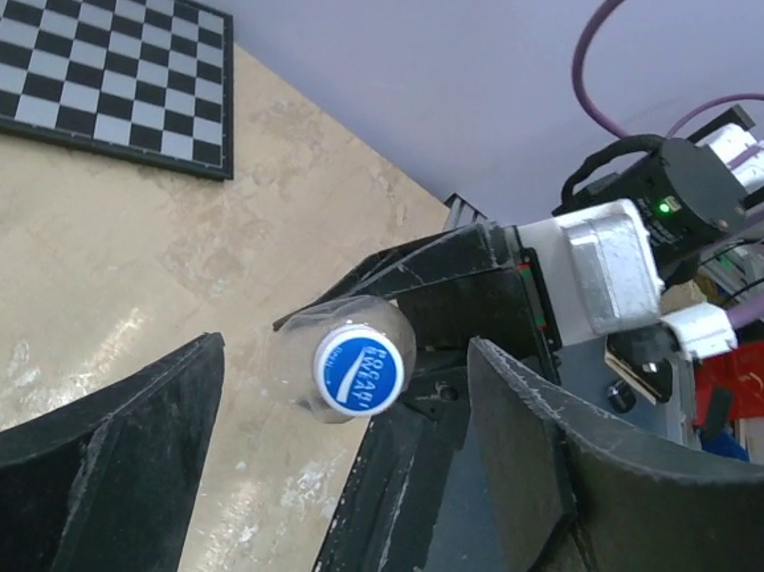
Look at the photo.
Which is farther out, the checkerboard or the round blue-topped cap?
The checkerboard
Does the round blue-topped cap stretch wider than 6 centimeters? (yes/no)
No
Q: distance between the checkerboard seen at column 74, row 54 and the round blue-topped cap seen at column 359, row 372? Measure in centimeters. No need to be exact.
62 centimeters
